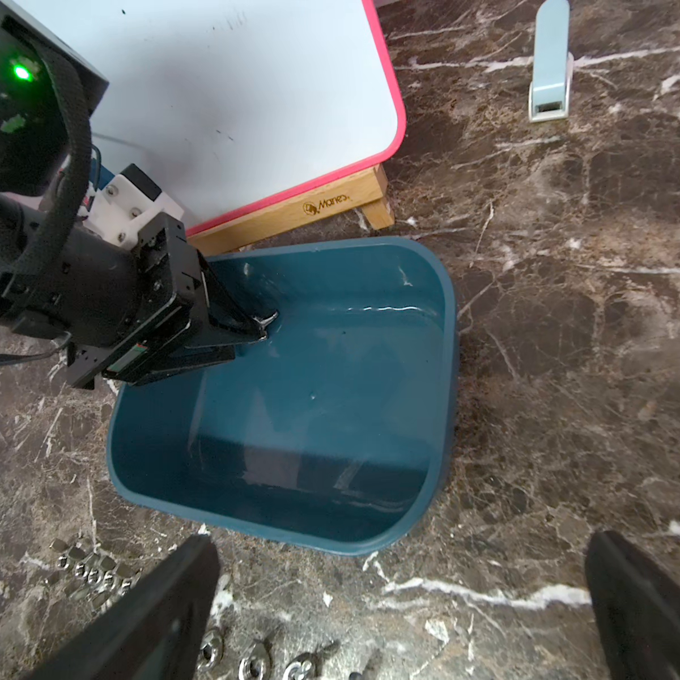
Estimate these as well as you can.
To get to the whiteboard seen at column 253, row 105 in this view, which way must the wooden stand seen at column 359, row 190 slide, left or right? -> left
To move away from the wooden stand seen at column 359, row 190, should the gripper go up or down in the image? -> down
